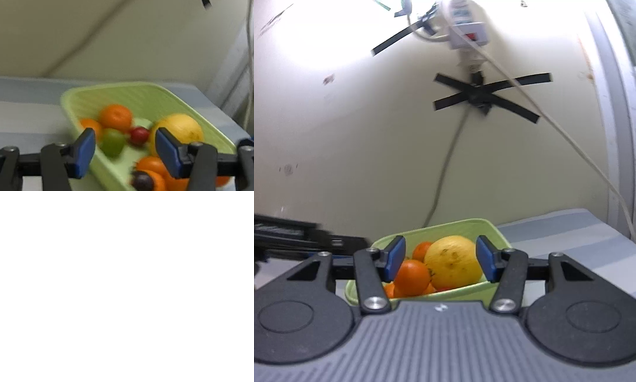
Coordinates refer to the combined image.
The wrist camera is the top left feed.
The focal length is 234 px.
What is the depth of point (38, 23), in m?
0.32
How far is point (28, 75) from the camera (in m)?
0.36
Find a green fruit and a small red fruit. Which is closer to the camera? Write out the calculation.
Green fruit: pixel (112, 143), depth ≈ 24.7 cm
Small red fruit: pixel (139, 135), depth ≈ 28.1 cm
Compare the depths: 24.7 < 28.1
Closer to the camera: green fruit
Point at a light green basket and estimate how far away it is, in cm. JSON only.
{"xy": [111, 88], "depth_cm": 30.1}
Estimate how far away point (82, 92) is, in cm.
26.9
